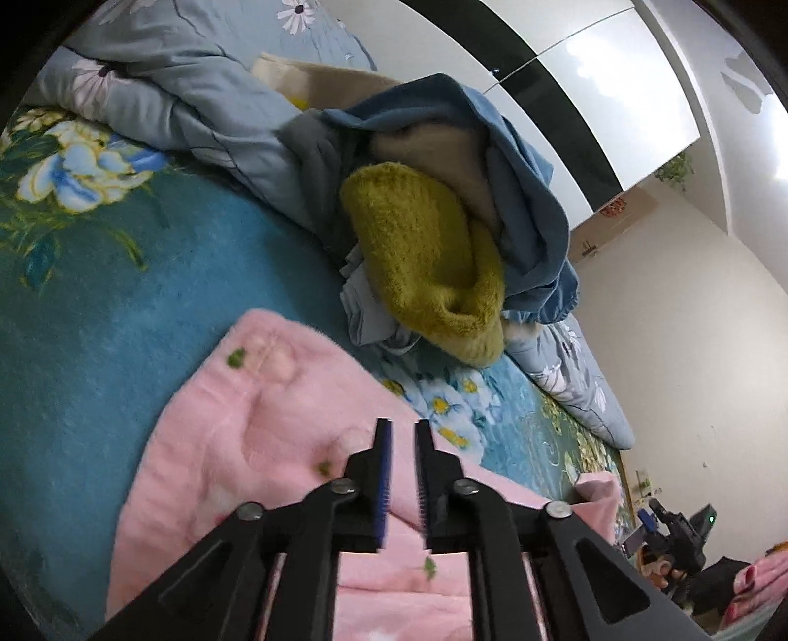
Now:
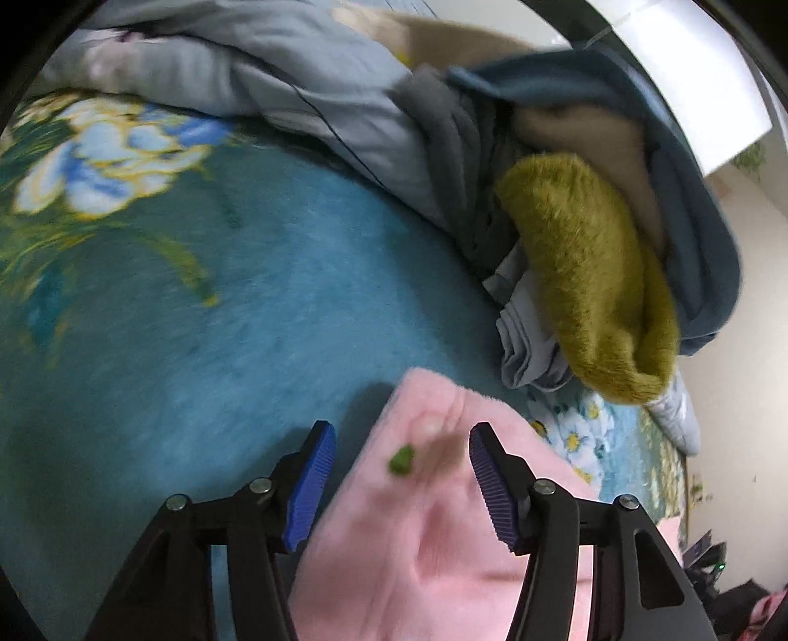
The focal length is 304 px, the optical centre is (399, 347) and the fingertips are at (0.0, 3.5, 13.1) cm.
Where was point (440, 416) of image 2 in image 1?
[266, 332]
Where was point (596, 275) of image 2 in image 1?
[406, 242]
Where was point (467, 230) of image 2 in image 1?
[325, 230]
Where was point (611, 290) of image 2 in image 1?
[427, 255]
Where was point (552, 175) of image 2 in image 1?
[373, 178]
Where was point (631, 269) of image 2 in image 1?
[452, 241]
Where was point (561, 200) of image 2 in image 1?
[378, 193]
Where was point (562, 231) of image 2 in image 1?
[375, 214]
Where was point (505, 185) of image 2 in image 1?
[343, 191]
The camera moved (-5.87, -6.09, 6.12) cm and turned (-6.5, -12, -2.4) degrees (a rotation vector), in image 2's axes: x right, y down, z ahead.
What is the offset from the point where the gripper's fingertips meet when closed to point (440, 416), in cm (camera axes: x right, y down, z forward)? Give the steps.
In image 1: (266, 332)
Lens distortion: small
Without the rotation = (266, 332) rotated by (6.5, 12, 2.4) degrees = (337, 295)
Disparity in y = 295 - 416 = -121 px
Pixels from centre = 295 - 347 = -52 px
Depth = (focal length * move down - pixels from centre * move ahead) / disparity = (304 * (-6.09) - (-52) * 6.12) / (-121) = (-1851.36 - (-318.24)) / (-121) = -1533.12 / (-121) = 12.7 cm
Right of the camera = (x - centre x) * depth / focal length = (440 - 399) * 12.7 / 304 = 1.7 cm
Down from the camera = (y - centre y) * depth / focal length = (416 - 347) * 12.7 / 304 = 2.9 cm
From the fingertips = (right, down, depth) - fingertips = (1.7, 2.9, 12.7) - (0.0, 3.5, 13.1) = (1.7, -0.6, -0.4) cm
Between the fingers? yes
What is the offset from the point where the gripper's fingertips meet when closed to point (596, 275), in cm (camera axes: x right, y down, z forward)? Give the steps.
In image 1: (406, 242)
Lens distortion: too large to triangulate
Depth by eye ≈ 14.3 cm
Right of the camera ≈ 11.3 cm
Down from the camera ≈ -4.1 cm
From the fingertips = (right, down, depth) - fingertips = (11.3, -4.1, 14.3) - (0.0, 3.5, 13.1) = (11.3, -7.6, 1.2) cm
Between the fingers? no
